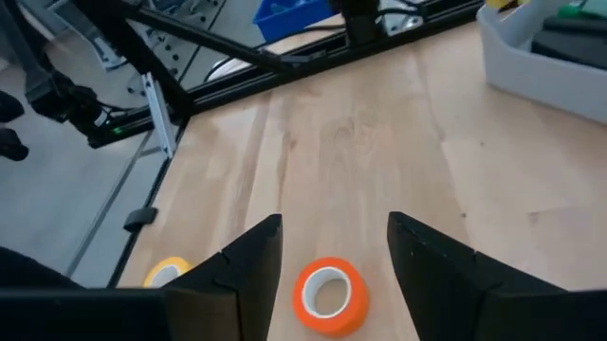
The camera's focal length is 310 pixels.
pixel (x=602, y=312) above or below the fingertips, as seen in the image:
Below
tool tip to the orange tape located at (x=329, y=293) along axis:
11 centimeters
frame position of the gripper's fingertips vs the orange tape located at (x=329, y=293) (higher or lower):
Higher
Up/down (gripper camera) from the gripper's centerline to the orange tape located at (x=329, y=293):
Down
